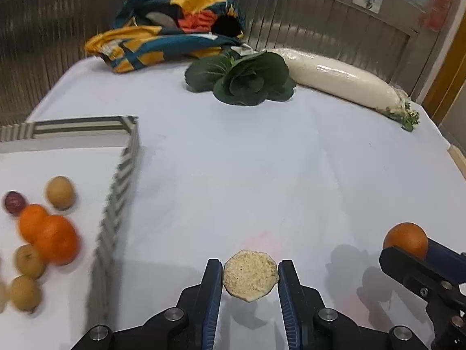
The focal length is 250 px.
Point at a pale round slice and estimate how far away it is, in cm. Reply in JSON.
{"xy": [250, 276], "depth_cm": 11.4}
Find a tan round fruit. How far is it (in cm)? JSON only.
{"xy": [60, 193], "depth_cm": 15.5}
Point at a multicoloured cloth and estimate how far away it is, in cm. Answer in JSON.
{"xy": [167, 22], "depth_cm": 40.1}
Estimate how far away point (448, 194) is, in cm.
30.7
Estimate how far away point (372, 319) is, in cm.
16.5
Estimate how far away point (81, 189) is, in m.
0.184
